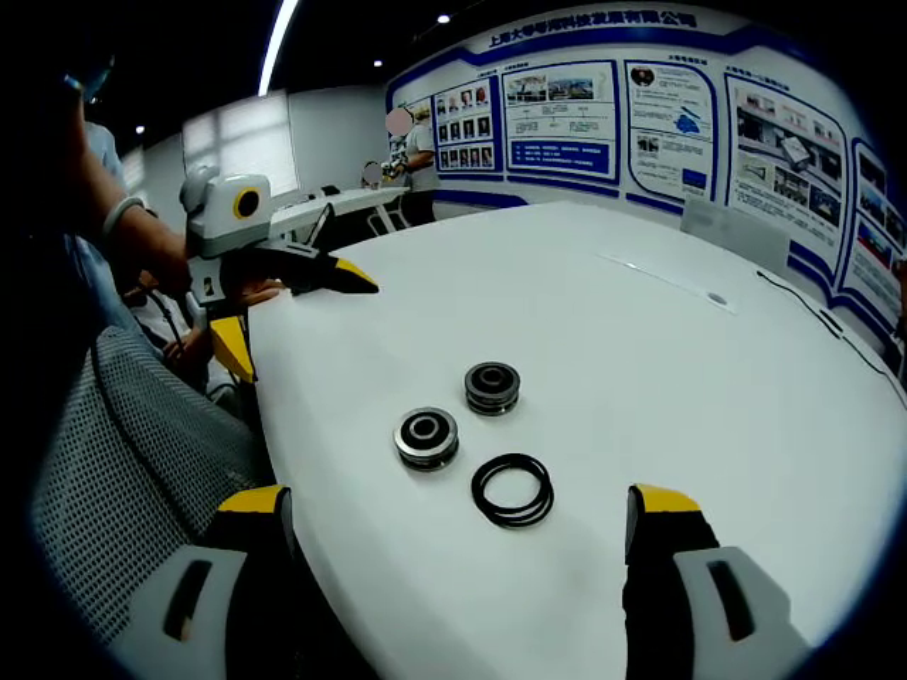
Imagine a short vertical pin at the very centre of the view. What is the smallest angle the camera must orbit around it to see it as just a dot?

56 deg

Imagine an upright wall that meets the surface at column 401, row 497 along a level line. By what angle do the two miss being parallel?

90 deg

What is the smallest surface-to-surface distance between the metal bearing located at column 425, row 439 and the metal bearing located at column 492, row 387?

1 inch

